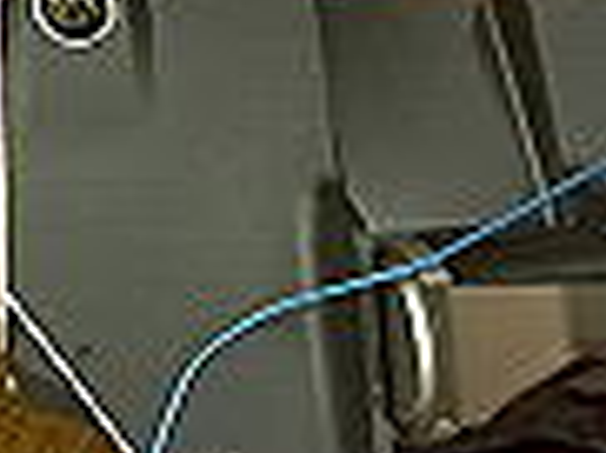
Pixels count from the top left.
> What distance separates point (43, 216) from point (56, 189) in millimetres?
20 millimetres
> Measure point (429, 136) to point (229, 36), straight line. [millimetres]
180 millimetres
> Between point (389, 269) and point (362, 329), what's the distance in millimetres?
46 millimetres
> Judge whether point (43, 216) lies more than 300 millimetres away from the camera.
yes
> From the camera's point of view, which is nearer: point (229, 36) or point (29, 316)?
point (29, 316)
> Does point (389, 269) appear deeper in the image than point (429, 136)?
no
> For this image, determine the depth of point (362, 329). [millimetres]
387 millimetres
